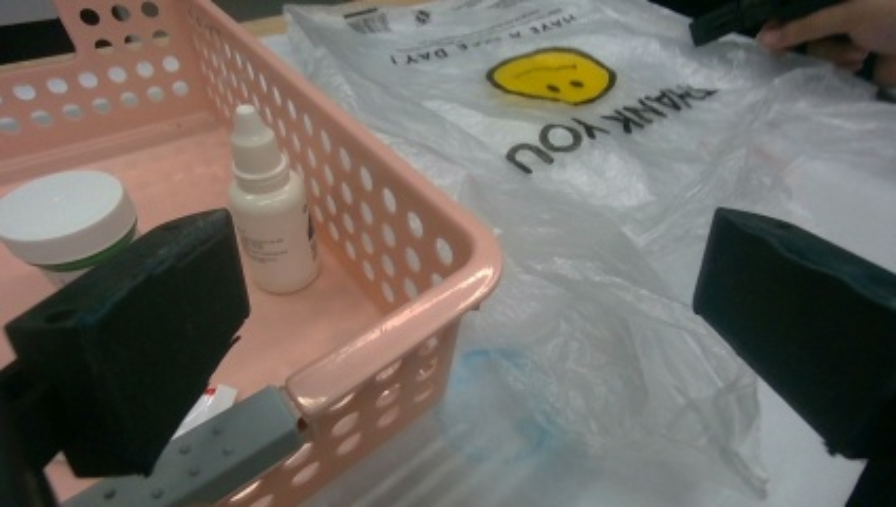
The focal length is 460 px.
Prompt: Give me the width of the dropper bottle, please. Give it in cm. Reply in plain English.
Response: 3.0 centimeters

